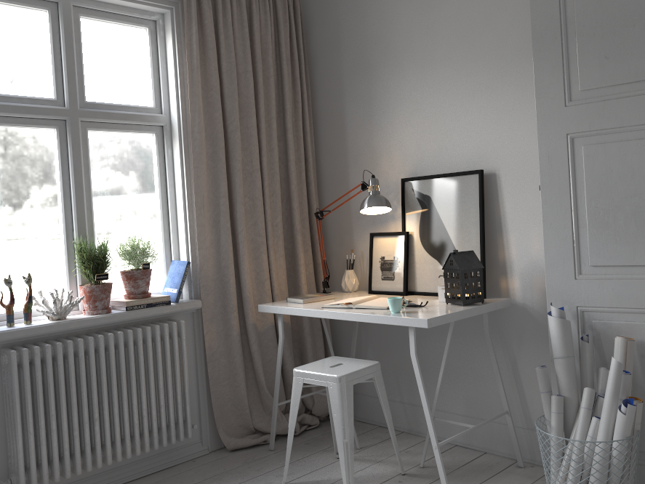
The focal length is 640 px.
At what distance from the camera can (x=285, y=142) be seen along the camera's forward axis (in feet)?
12.4

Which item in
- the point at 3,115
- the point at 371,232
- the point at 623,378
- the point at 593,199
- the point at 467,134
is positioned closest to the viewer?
the point at 623,378

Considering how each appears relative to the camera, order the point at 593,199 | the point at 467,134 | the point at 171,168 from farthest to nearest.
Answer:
the point at 171,168
the point at 467,134
the point at 593,199

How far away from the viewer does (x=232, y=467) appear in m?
3.22

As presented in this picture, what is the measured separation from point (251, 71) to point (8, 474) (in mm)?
2287

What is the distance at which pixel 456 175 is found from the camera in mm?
3166

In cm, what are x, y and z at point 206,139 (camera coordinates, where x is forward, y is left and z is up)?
(339, 61, 54)

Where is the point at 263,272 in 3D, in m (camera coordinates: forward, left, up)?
(3.57, 0.33, -0.17)

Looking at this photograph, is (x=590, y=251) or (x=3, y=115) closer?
(x=590, y=251)

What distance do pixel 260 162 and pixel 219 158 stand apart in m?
0.29

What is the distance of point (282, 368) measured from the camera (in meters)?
3.65

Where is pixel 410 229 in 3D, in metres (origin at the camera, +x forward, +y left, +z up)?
(3.38, -0.46, 0.07)

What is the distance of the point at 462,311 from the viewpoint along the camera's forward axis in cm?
275

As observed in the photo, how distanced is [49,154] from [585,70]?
2.41 metres

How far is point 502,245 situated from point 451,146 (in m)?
0.56

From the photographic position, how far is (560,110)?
2.67m

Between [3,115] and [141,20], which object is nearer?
[3,115]

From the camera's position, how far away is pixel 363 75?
11.9 feet

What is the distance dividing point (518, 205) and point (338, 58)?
1.44 m

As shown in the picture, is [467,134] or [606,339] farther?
[467,134]

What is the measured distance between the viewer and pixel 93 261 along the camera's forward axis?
2996 millimetres

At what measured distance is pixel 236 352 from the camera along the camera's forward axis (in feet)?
11.3

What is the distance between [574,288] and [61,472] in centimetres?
235
